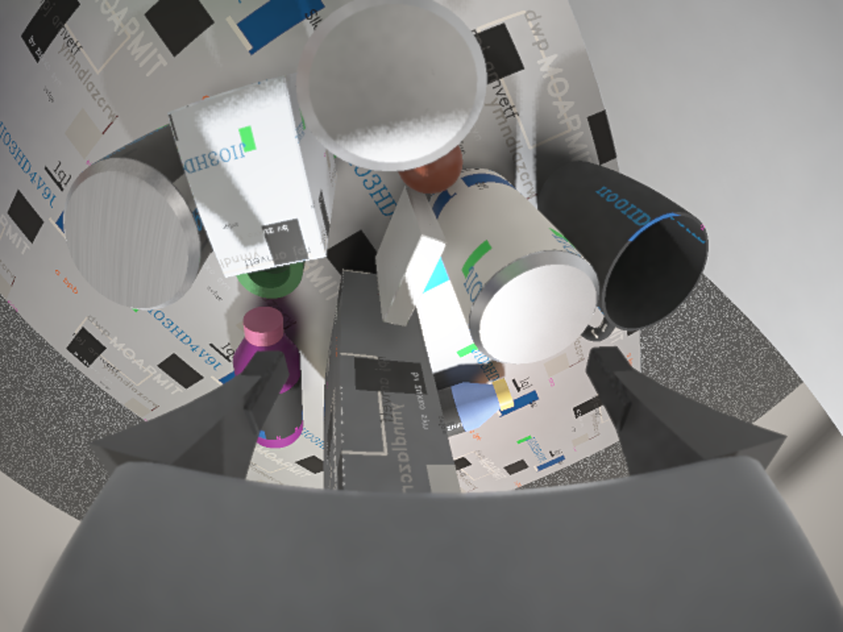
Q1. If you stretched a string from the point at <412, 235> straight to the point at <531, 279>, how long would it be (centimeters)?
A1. 7.4 centimetres

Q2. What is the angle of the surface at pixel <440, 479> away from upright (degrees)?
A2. 0°

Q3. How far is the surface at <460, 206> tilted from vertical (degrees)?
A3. 0°

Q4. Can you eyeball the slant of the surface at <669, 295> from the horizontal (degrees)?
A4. 90°

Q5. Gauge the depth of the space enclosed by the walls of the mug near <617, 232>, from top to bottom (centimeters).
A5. 10.1 centimetres

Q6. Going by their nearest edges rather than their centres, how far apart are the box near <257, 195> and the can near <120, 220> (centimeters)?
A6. 0.4 centimetres

